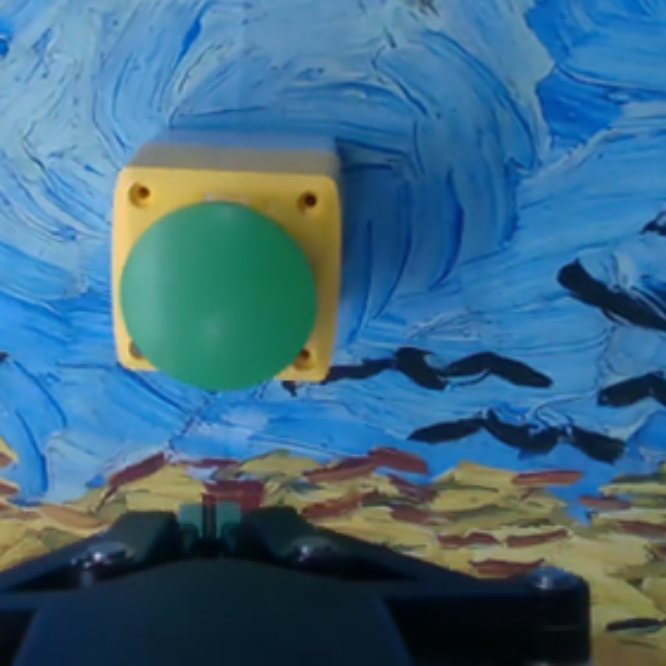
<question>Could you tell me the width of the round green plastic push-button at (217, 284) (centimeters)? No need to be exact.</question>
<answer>6 cm</answer>
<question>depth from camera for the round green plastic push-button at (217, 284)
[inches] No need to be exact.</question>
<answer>13 in</answer>
